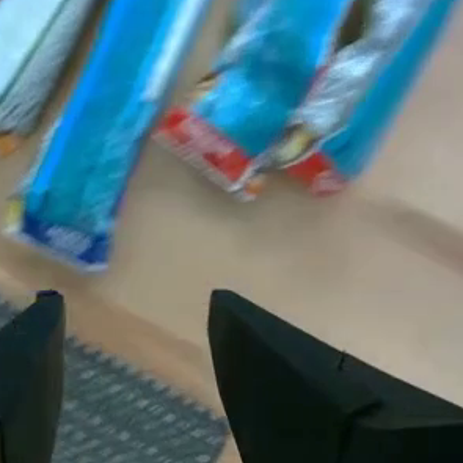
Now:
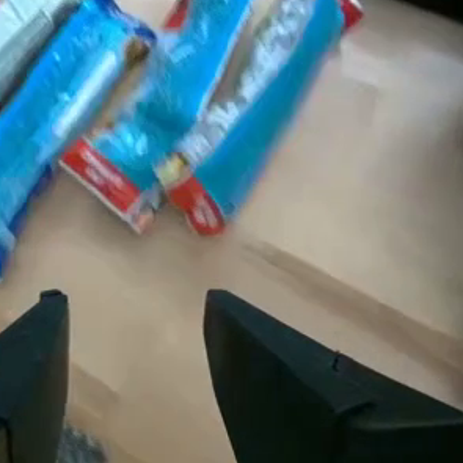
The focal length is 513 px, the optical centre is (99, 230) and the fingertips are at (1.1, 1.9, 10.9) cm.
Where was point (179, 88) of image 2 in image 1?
[296, 20]
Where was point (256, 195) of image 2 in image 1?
[387, 144]
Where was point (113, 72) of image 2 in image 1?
out of view
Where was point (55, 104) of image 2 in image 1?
[143, 59]
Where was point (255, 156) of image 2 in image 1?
[390, 104]
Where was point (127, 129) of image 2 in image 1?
[232, 81]
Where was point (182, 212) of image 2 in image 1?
[301, 180]
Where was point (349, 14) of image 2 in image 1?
out of view
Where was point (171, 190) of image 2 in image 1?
[291, 165]
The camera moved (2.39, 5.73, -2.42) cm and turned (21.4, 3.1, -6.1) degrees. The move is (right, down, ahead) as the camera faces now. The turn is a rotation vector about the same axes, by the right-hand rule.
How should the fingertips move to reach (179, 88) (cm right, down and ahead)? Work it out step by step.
Same point in image 1: (296, 20)
Lens distortion: small
Corrected for the turn = (296, 20) rotated by (-21.4, -3.1, 6.1) degrees = (262, 242)
Disparity in y = 242 - 88 = 154 px
Pixels from centre = 242 - 230 = 12 px
Depth = (focal length × move down - pixels from centre × move ahead) / disparity = (513 × 5.73 - 12 × (-2.42)) / 154 = (2939.49 - (-29.04)) / 154 = 2968.53 / 154 = 19.3 cm
Right of the camera = (x - centre x) × depth / focal length = (179 - 99) × 19.3 / 513 = 3.0 cm
Down from the camera = (y - centre y) × depth / focal length = (88 - 230) × 19.3 / 513 = -5.3 cm
From the fingertips = (right, down, depth) - fingertips = (3.0, -5.3, 19.3) - (1.1, 1.9, 10.9) = (1.9, -7.2, 8.4) cm
Between the fingers? no
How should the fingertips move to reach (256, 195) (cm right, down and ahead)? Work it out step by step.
Same point in image 1: (387, 144)
Lens distortion: small
Corrected for the turn = (387, 144) rotated by (-21.4, -3.1, 6.1) degrees = (353, 367)
Disparity in y = 367 - 195 = 172 px
Pixels from centre = 367 - 230 = 137 px
Depth = (focal length × move down - pixels from centre × move ahead) / disparity = (513 × 5.73 - 137 × (-2.42)) / 172 = (2939.49 - (-331.54)) / 172 = 3271.03 / 172 = 19.0 cm
Right of the camera = (x - centre x) × depth / focal length = (256 - 99) × 19.0 / 513 = 5.8 cm
Down from the camera = (y - centre y) × depth / focal length = (195 - 230) × 19.0 / 513 = -1.3 cm
From the fingertips = (right, down, depth) - fingertips = (5.8, -1.3, 19.0) - (1.1, 1.9, 10.9) = (4.7, -3.2, 8.1) cm
Between the fingers? no
